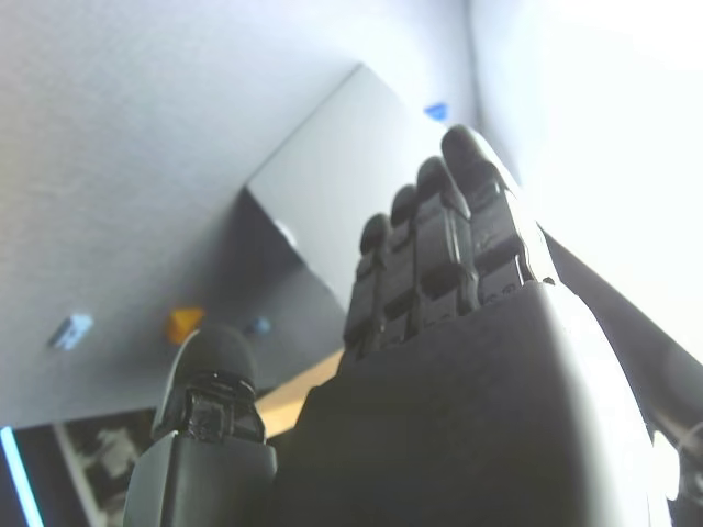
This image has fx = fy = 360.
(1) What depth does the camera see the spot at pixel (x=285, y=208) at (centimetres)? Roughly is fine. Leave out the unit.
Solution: 29
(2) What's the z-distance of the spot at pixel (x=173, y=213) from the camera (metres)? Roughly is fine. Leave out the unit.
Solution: 0.28
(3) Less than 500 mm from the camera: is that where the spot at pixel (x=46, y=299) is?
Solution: yes
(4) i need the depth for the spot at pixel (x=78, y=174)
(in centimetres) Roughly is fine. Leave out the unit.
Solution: 22
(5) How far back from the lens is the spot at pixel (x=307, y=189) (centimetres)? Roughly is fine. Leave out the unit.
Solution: 28
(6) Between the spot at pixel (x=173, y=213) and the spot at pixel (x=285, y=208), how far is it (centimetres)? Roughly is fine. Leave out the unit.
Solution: 9
